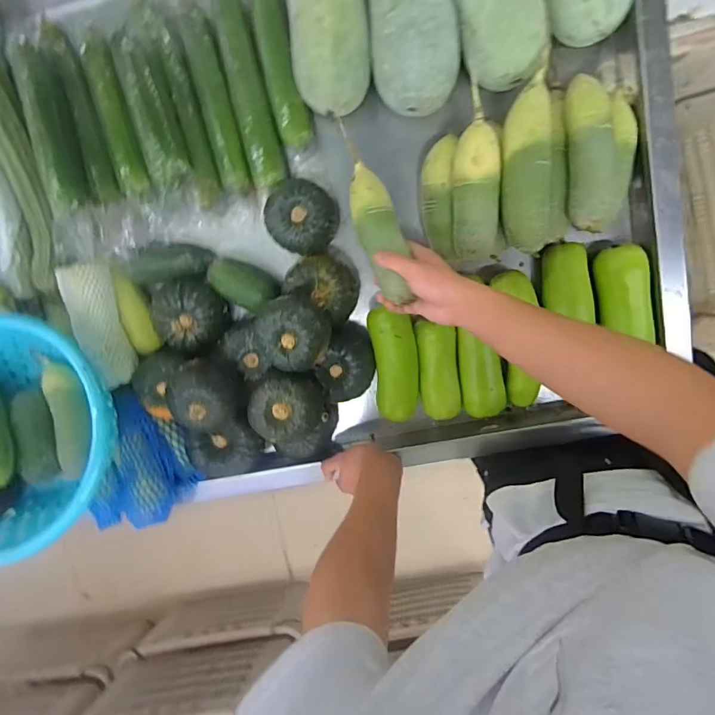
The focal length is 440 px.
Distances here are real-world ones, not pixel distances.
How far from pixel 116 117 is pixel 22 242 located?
237mm

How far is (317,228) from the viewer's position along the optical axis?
63.1 centimetres

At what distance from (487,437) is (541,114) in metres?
0.52

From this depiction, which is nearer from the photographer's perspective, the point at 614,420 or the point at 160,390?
the point at 614,420

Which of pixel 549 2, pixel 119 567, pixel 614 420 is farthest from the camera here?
pixel 119 567

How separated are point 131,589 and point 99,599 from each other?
9.8cm

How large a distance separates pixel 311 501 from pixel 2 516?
3.571ft

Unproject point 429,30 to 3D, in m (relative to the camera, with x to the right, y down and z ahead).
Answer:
(0.085, -0.388, 0.525)

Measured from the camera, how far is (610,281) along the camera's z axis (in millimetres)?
630

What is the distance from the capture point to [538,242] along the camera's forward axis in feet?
1.92

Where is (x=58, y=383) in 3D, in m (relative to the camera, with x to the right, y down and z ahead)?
(-0.436, 0.038, 0.646)

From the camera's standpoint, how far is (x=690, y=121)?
1029 millimetres

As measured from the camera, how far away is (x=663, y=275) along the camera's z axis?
61.3 centimetres

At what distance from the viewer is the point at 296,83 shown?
1.979 ft

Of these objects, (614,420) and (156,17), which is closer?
(614,420)

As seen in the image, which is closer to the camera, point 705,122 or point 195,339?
point 195,339

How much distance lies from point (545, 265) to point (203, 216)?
1.674 feet

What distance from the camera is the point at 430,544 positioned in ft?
4.50

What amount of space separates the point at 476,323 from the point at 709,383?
0.22 m

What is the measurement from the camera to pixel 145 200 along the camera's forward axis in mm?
627

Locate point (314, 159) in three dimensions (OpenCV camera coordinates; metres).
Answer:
(-0.064, -0.295, 0.658)

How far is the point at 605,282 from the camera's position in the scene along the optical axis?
0.63 meters

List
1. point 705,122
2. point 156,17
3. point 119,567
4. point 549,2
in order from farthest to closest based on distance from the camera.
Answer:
point 119,567, point 705,122, point 156,17, point 549,2
